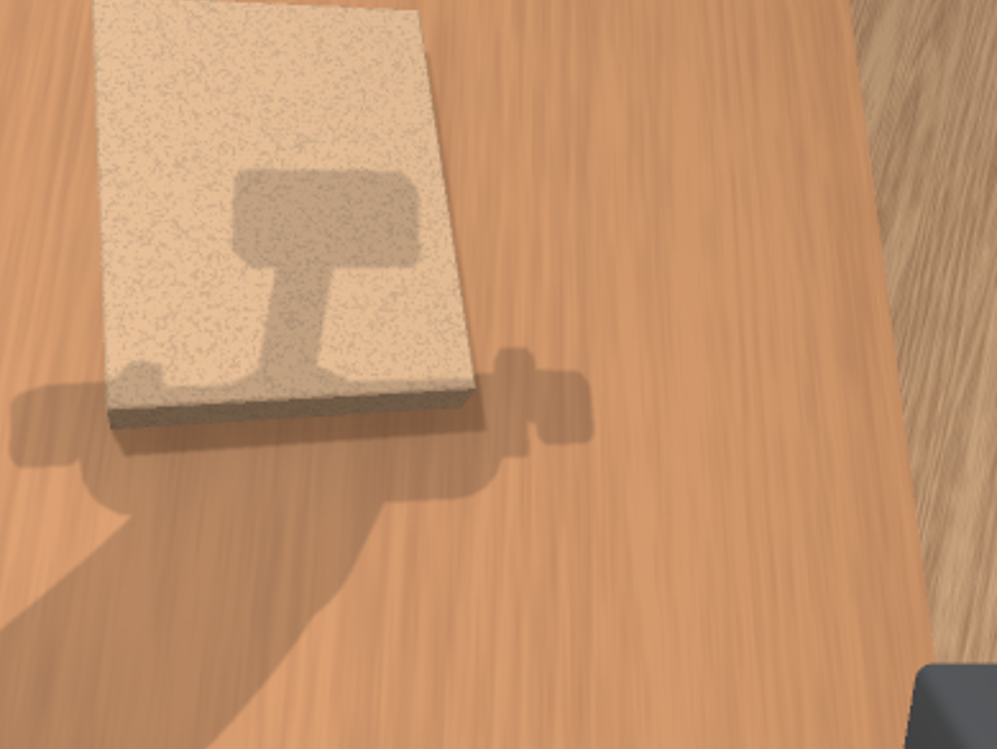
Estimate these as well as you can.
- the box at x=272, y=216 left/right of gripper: Left
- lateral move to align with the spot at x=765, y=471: Right 106 millimetres
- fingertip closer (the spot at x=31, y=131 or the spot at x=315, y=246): The spot at x=315, y=246
